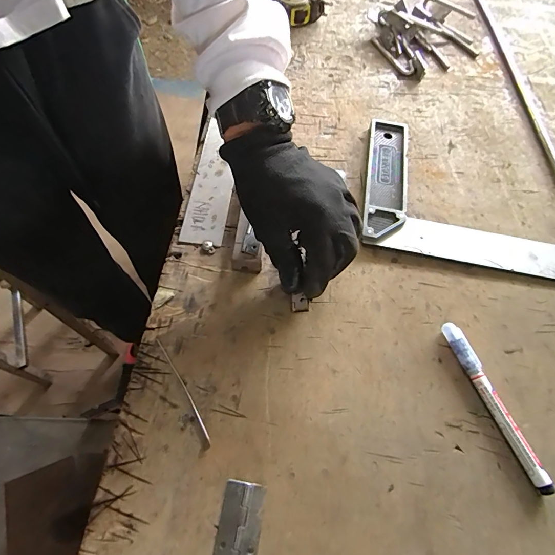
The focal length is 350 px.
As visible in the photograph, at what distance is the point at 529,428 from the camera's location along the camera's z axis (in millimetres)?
294

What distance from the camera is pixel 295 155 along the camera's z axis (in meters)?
0.28

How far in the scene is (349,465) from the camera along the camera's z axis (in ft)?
0.89

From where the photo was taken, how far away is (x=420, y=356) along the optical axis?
1.036 feet

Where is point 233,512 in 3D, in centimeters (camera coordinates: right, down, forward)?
(-3.2, 16.7, 24.9)

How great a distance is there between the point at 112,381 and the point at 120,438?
0.86m

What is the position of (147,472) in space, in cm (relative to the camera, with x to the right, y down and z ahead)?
(-9.7, 14.5, 25.9)

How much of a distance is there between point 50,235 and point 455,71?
2.098 feet

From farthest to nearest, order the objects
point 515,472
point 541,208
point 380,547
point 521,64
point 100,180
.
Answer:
1. point 521,64
2. point 100,180
3. point 541,208
4. point 515,472
5. point 380,547

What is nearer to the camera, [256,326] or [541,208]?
[256,326]

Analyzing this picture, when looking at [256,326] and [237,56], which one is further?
[256,326]

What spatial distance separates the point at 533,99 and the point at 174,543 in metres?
0.66

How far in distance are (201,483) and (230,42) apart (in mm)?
324

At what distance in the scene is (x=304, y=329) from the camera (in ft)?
1.05

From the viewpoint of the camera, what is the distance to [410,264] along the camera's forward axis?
1.181ft

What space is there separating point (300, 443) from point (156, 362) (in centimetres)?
13.7

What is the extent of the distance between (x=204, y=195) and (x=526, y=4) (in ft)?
2.23

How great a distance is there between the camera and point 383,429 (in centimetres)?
28.5

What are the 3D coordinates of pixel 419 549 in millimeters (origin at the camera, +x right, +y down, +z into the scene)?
(100, 191, 250)

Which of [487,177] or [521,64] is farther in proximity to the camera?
[521,64]

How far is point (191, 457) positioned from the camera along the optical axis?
0.27m

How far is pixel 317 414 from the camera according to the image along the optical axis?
0.29 metres

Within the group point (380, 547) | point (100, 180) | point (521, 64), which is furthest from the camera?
point (521, 64)
